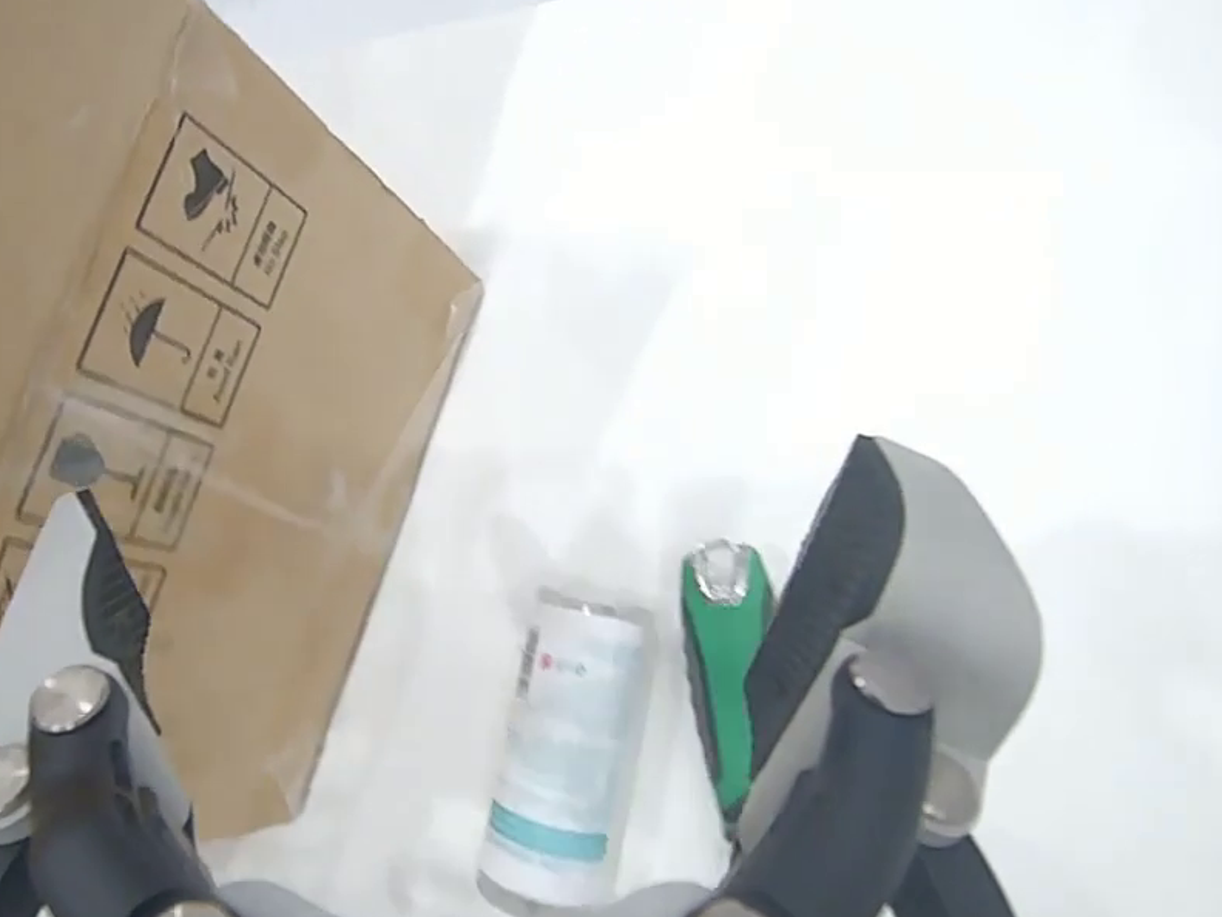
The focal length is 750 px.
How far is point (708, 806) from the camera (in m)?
0.225
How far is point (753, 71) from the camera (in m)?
0.295
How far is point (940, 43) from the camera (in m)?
0.264
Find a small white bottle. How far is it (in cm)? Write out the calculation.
Position in the image: (577, 715)
Opposite edges: (504, 747), (632, 773)
Apparent span = sqrt((632 - 504)^2 + (773 - 747)^2) = 131 px
Physical span ≈ 3.8 cm
Distance = focal length * physical span / apparent span = 750 * 3.8 / 131 = 21.8 cm
